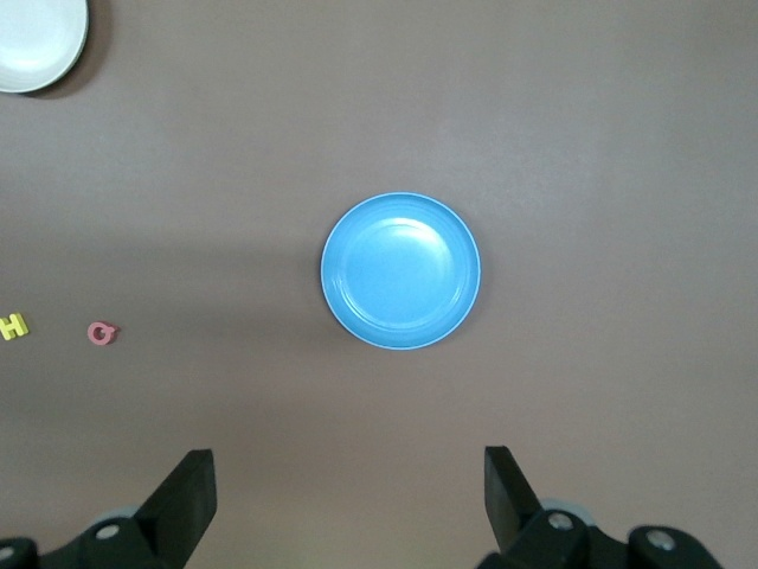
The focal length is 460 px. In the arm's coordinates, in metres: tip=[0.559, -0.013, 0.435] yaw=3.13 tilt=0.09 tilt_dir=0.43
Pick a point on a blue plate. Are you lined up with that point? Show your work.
Blue plate: pixel (400, 272)
Going straight down, the gripper lands at: (396, 281)
Gap right in the image ≈ 0.006 m
Gap up in the image ≈ 0.012 m
Image right, in the arm's axes = (cos(yaw), sin(yaw)) = (cos(3.13), sin(3.13)) = (-1.000, 0.012)
Image up, in the arm's axes = (-sin(yaw), cos(yaw)) = (-0.012, -1.000)
Move = gap right * image right + gap up * image up = 0.006 * (-1.000, 0.012) + 0.012 * (-0.012, -1.000) = (-0.006, -0.012) m
New position = tip + move = (0.559, -0.013) + (-0.006, -0.012) = (0.553, -0.025) m
Length of the move = sqrt((-0.006)^2 + (-0.012)^2) = 0.013 m
Lined up (within 0.02 m)? 0.013 < 0.02, so yes
